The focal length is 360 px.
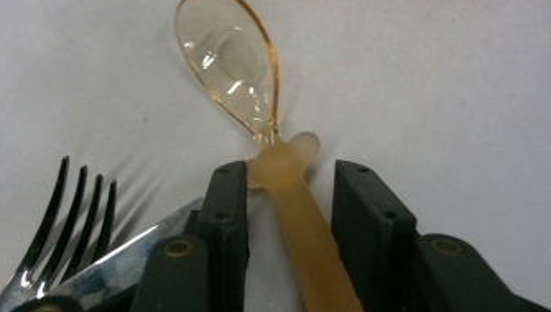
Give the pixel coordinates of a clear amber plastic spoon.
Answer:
(231, 59)

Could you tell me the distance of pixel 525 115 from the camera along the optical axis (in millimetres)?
120

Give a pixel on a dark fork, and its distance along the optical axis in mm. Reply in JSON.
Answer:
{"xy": [73, 207], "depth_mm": 106}

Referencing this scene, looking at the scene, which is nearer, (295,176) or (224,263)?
(224,263)

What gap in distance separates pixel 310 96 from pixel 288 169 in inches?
1.13

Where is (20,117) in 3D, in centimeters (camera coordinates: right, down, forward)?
(-8.2, -1.3, 11.2)

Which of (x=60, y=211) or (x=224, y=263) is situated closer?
(x=224, y=263)

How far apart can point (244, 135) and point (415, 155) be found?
55 mm

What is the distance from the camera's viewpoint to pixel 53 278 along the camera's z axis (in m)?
0.103

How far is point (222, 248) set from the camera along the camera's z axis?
0.222ft

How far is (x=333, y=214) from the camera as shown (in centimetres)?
9.4

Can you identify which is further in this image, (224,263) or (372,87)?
(372,87)

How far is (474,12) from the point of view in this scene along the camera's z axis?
0.416 ft

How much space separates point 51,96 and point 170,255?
0.083m

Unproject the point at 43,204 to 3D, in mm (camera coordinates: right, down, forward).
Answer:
(-72, 15, 107)

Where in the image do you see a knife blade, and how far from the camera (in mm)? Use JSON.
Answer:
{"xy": [122, 253], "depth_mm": 103}

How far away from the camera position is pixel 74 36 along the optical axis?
0.386 ft

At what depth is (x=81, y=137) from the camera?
111 millimetres

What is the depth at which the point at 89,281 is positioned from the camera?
3.50 inches
